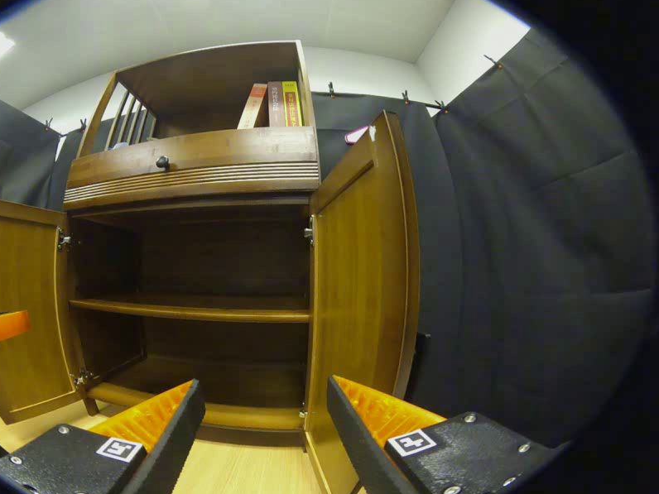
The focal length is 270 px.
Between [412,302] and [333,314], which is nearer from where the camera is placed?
[412,302]

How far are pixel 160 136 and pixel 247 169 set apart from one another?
2.384 ft

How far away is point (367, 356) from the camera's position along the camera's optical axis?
0.216 metres

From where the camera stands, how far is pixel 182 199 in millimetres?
425

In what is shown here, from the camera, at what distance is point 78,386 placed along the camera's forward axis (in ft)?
1.087

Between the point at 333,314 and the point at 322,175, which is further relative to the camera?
the point at 322,175

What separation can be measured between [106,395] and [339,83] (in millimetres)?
1739

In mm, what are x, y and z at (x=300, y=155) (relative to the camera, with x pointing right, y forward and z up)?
(-43, 454, 186)

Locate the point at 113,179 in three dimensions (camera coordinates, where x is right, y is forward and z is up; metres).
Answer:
(-0.431, 0.397, 0.173)

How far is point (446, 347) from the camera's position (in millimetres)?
959

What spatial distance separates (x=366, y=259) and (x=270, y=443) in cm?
56.1

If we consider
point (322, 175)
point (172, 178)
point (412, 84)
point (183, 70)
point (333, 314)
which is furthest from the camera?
point (412, 84)

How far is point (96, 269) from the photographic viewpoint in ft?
1.623

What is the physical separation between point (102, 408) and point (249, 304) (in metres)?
0.583

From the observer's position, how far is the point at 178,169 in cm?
42.4

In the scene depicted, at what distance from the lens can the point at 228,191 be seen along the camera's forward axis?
0.428 meters

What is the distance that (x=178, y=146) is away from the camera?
0.432m

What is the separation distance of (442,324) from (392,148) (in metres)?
0.990

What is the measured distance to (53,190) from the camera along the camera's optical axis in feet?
2.604

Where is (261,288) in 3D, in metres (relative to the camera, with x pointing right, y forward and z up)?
(-0.204, 0.777, -0.143)

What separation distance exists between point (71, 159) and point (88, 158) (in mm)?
958

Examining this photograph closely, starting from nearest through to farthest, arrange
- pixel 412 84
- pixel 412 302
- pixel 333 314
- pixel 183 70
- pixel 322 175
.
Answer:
pixel 412 302 < pixel 333 314 < pixel 183 70 < pixel 322 175 < pixel 412 84

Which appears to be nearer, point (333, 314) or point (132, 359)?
point (333, 314)
